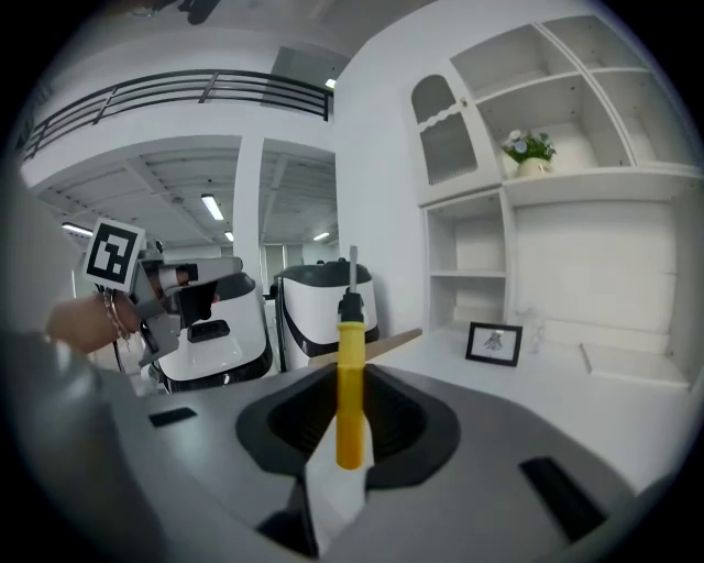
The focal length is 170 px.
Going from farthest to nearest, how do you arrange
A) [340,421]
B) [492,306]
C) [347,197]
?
[347,197] → [492,306] → [340,421]

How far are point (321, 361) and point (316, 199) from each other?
11.165 ft

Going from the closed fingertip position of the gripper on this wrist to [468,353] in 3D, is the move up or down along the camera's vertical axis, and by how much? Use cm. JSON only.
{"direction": "down", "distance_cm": 15.7}

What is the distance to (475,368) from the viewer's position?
36.2 centimetres

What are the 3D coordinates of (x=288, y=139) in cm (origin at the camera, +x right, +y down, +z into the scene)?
(-65.3, -143.1, 128.1)

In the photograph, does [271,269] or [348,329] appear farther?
[271,269]

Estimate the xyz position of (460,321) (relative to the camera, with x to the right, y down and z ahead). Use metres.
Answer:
(0.495, 0.184, 0.684)

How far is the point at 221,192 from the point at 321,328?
10.321 feet

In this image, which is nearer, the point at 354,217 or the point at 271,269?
the point at 354,217

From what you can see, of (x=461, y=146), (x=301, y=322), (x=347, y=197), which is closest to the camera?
(x=461, y=146)

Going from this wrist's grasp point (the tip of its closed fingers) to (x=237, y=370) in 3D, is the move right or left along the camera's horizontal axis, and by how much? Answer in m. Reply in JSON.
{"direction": "left", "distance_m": 0.492}

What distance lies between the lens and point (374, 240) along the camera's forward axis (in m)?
1.178

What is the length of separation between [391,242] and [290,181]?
2.361 meters

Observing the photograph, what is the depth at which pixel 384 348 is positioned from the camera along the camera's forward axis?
0.700m

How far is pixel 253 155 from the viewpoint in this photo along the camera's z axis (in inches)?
44.74

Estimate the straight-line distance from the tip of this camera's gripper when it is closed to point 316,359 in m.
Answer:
0.597

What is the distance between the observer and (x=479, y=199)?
1.349 ft

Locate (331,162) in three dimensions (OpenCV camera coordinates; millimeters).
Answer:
(-273, -1460, 1740)

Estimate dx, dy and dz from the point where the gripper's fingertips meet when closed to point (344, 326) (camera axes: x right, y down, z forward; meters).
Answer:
(0.001, -0.023, 0.004)

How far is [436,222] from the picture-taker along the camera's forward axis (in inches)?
23.10

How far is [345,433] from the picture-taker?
0.089 m

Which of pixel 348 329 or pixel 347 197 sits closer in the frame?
pixel 348 329

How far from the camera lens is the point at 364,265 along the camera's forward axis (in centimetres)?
131.8

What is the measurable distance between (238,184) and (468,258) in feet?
5.661

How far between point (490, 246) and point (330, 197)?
3.285 metres

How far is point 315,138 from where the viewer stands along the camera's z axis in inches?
56.32

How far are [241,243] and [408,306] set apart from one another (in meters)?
1.343
